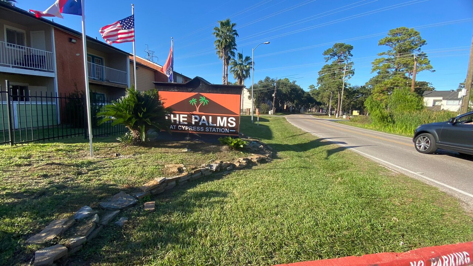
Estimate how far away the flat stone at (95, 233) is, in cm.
262.9
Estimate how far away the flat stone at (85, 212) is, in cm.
294.3
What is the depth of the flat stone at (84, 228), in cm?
259.2
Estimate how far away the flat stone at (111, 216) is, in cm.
295.9
